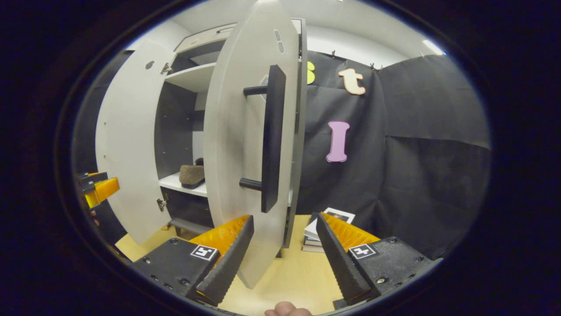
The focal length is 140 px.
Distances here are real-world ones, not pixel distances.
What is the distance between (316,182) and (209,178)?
33.93 inches

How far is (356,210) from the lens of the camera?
0.928 metres

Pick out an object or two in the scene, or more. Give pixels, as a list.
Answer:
- wooden floor (298,272)

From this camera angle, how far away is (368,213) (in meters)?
0.903

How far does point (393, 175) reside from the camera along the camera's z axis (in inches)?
27.16

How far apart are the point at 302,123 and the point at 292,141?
52 millimetres

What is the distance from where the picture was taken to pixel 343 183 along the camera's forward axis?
0.900m

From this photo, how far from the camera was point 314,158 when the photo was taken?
87.8 centimetres

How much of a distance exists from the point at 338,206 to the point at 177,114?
118.5 centimetres

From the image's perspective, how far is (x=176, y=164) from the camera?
0.504 m

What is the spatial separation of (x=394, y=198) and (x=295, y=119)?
892 mm

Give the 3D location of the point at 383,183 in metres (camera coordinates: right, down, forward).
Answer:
(0.715, 0.177, 0.791)

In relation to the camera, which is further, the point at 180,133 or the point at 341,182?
the point at 341,182

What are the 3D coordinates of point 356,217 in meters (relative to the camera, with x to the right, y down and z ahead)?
(0.611, 0.515, 0.940)

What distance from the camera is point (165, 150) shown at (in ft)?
1.387

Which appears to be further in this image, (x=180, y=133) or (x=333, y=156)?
(x=333, y=156)

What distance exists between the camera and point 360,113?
2.482 feet
